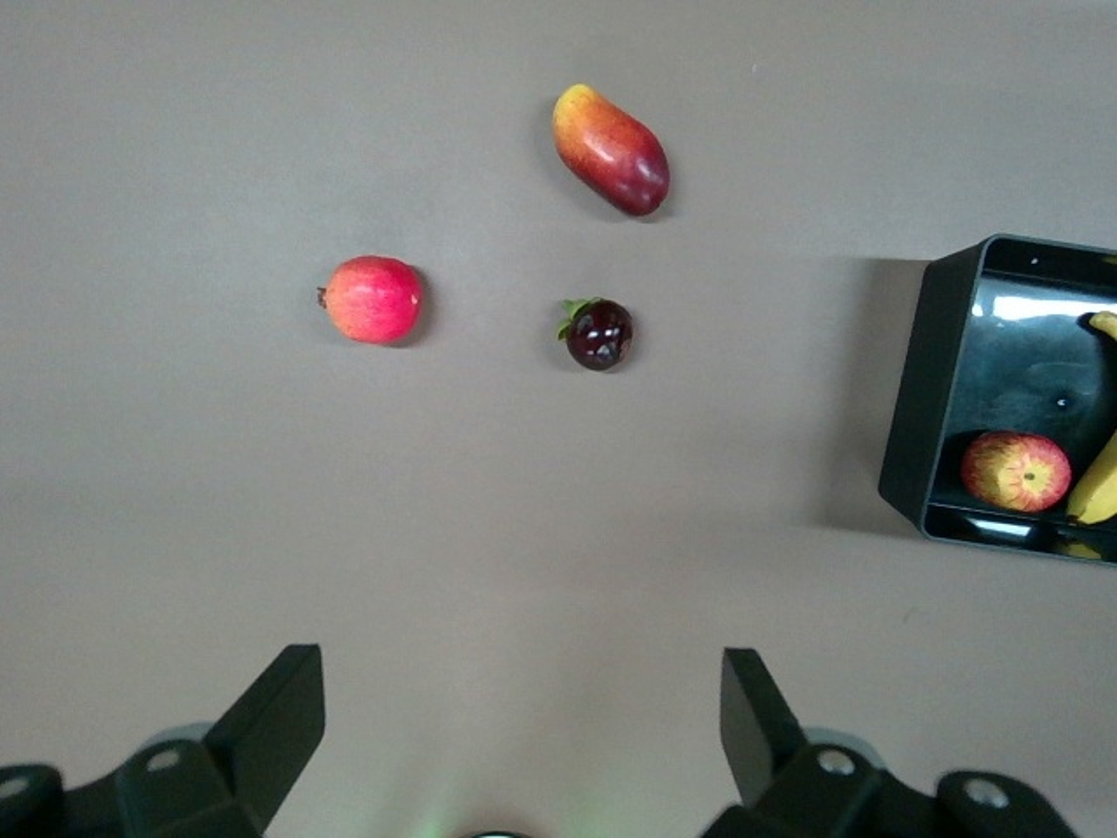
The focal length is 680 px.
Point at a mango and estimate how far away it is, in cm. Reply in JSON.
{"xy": [606, 147], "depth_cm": 54.4}
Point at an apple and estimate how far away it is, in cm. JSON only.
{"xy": [1014, 470], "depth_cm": 56.3}
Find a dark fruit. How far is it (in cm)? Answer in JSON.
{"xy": [596, 330], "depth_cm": 56.7}
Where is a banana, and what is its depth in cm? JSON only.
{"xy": [1091, 501], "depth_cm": 59.2}
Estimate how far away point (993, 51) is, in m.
0.577
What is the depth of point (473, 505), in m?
0.648
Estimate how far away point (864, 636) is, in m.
0.657
